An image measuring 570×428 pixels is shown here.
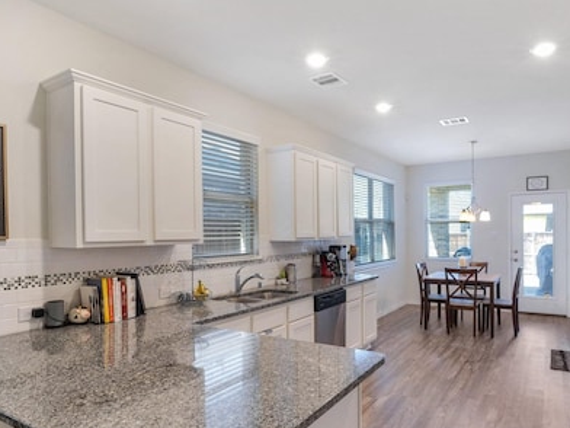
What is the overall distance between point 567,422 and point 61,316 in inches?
137

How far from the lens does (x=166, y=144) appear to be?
283 cm

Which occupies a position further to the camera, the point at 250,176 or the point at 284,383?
the point at 250,176

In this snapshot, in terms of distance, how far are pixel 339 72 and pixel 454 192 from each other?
198 inches

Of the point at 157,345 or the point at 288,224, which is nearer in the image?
the point at 157,345

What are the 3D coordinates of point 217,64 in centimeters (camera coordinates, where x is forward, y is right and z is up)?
(333, -52, 115)

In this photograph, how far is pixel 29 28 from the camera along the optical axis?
2.44 metres

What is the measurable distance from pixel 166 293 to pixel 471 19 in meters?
2.74

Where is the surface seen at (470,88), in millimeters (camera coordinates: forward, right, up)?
(3788, 1686, 1131)

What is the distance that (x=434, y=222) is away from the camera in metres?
7.78

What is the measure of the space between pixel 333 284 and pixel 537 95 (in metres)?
2.67

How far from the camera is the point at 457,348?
15.5ft

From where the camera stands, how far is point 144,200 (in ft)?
8.76

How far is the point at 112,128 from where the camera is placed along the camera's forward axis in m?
2.50

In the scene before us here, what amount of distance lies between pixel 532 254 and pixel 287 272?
4.91m

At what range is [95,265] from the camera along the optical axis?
263 cm

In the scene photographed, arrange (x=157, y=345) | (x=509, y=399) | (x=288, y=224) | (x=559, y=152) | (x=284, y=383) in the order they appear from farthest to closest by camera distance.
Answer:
(x=559, y=152) > (x=288, y=224) > (x=509, y=399) > (x=157, y=345) > (x=284, y=383)

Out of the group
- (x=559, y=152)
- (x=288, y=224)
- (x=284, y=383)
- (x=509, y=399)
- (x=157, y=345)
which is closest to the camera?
(x=284, y=383)

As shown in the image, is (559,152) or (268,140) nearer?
(268,140)

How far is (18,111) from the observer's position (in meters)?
2.35

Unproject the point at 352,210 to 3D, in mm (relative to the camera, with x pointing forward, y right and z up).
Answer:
(5224, 861, 34)

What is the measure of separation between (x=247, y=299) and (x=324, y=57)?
199 centimetres

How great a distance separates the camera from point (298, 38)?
288cm
